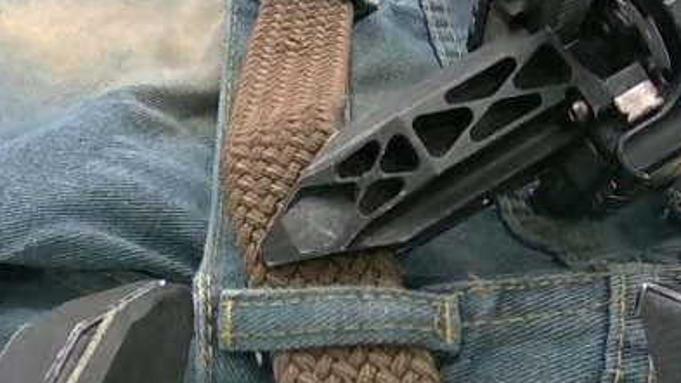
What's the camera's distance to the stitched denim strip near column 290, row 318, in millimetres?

118mm

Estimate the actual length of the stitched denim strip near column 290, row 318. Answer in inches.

1.7in

